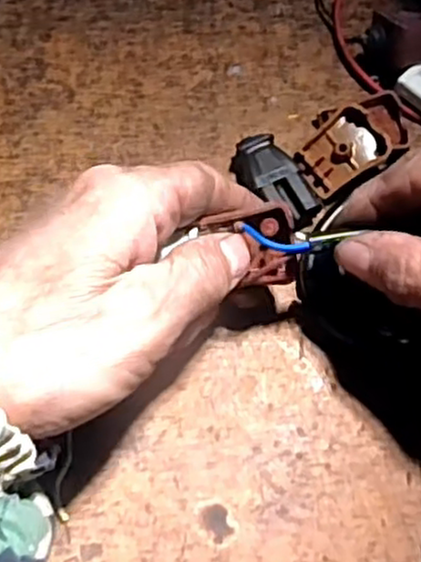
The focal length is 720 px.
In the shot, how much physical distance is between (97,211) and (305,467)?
0.131 meters

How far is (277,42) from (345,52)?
0.036 meters

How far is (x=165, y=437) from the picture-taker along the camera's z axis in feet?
0.950

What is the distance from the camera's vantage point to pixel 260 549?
27.6 centimetres

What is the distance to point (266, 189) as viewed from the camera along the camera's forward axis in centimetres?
31.2

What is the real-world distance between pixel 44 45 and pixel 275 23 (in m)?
0.119

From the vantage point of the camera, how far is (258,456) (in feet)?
0.945

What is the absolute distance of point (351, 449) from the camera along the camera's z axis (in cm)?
28.8

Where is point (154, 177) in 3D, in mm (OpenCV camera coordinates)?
(-19, -35, 244)

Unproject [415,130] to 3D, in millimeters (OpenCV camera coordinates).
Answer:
(101, -74, 340)

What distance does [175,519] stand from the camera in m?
0.280

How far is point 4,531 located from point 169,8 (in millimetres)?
260

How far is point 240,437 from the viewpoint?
0.953 feet

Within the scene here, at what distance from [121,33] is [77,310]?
19.5 cm

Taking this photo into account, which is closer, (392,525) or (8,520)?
(8,520)

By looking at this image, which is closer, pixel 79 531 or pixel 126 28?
pixel 79 531

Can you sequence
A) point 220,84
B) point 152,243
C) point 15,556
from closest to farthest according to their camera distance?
point 15,556 < point 152,243 < point 220,84

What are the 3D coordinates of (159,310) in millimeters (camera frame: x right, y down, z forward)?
(-15, 8, 225)

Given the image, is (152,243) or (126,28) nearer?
(152,243)

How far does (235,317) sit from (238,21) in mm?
163

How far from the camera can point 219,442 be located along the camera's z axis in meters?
0.290

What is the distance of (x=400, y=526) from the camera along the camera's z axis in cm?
27.9

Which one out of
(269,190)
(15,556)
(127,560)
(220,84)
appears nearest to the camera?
(15,556)
